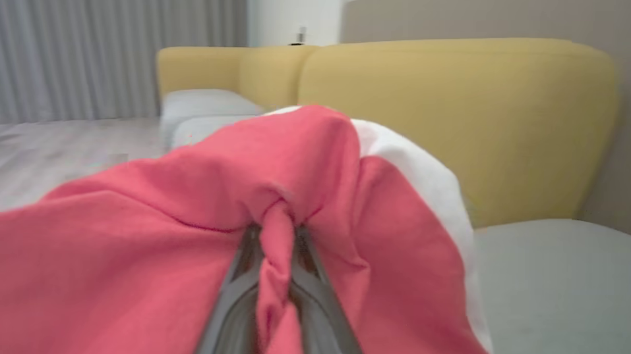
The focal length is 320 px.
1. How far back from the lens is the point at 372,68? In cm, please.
108.9 cm
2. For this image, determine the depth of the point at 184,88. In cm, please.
269.9 cm
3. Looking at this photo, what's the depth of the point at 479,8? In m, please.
1.056 m
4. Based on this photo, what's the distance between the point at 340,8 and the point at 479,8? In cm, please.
92.7 cm
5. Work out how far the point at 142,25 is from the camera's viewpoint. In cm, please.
304.2 cm
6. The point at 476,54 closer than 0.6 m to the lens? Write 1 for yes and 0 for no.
0
